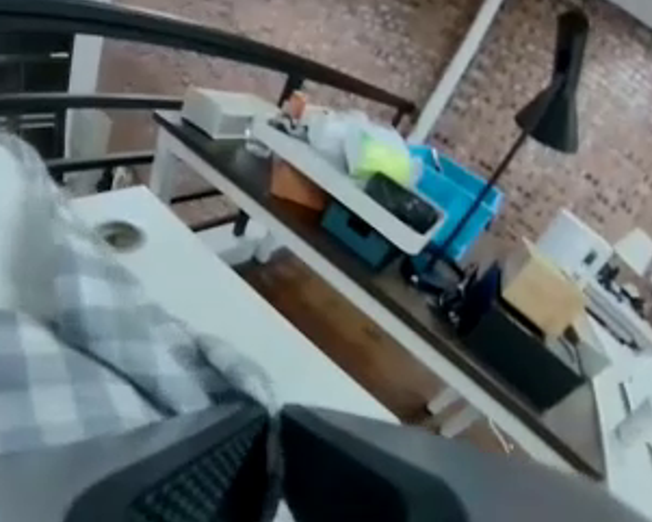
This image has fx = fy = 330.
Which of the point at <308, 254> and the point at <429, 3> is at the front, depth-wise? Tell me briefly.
That would be the point at <308, 254>.

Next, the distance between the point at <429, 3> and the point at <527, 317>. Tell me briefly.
Around 2.72m.

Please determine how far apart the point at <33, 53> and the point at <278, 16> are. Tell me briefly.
Best guess: 4.32m.

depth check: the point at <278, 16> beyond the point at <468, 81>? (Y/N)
Y

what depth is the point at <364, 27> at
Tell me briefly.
2.45m.

